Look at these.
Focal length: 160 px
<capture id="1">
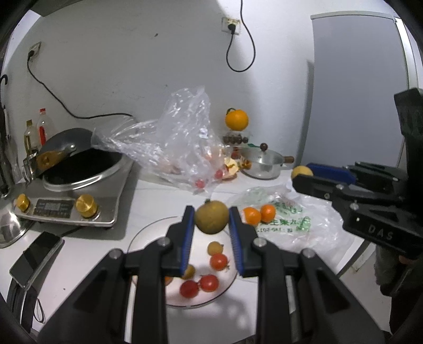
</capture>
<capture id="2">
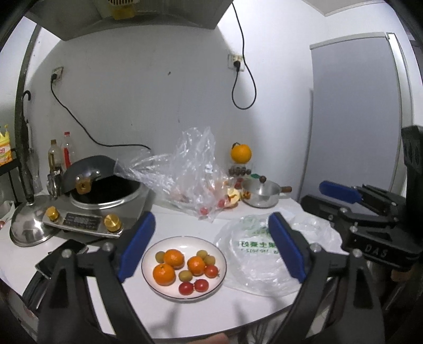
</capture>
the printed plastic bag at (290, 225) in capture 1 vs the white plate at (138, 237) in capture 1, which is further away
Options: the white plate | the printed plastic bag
the printed plastic bag
